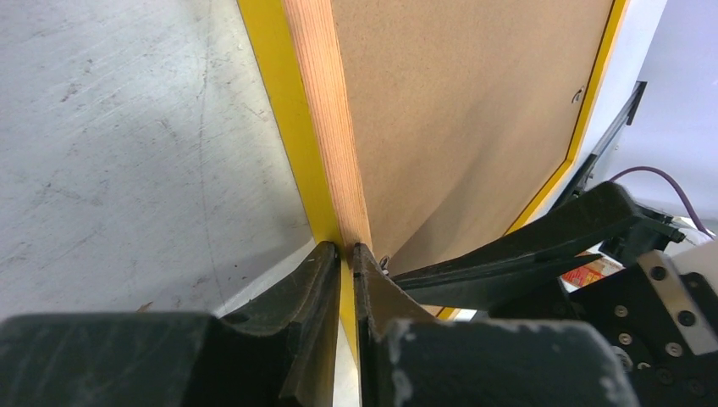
Prompt: Which is nearer to the camera, would you say: the spot at pixel (460, 141) or the spot at pixel (18, 224)?
Response: spot at pixel (18, 224)

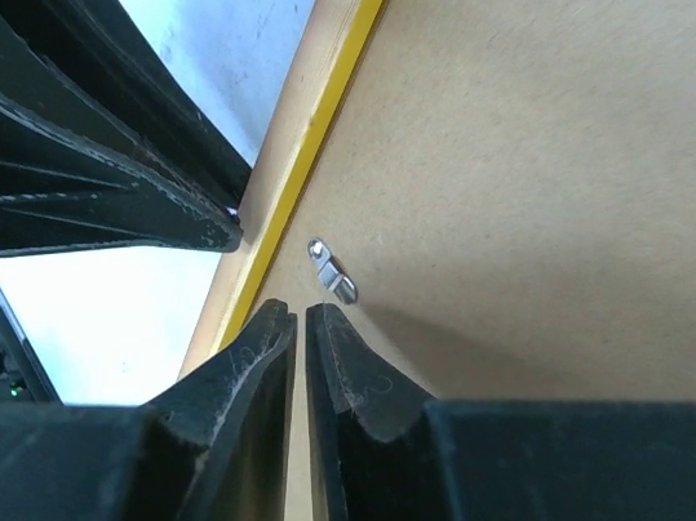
Prompt: Which is nearer to the camera, would you say: the spot at pixel (7, 16) or the spot at pixel (376, 408)?
Response: spot at pixel (376, 408)

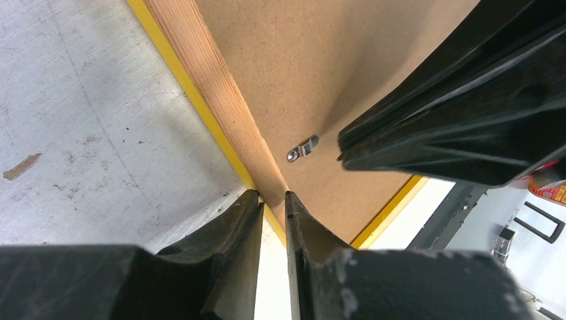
Prompt: Which is nearer to the camera, would you say: the spot at pixel (472, 169) or the spot at pixel (70, 217)?
Response: spot at pixel (70, 217)

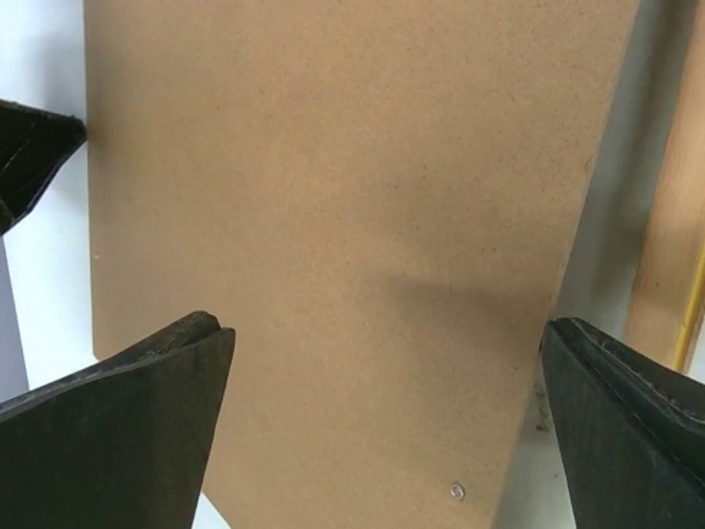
Prompt: Which is nearer to the camera, would you say: the spot at pixel (278, 302) or the spot at pixel (382, 85)?
Response: spot at pixel (382, 85)

